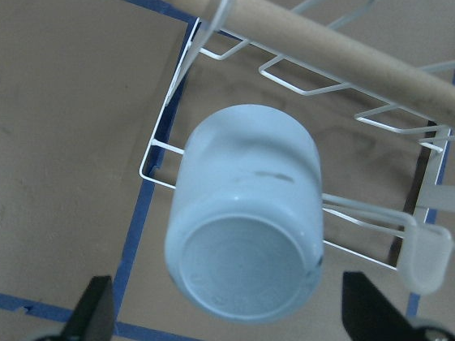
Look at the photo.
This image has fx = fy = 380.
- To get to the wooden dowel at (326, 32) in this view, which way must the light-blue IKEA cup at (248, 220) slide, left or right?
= right
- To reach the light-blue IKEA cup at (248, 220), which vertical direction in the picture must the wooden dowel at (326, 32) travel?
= down
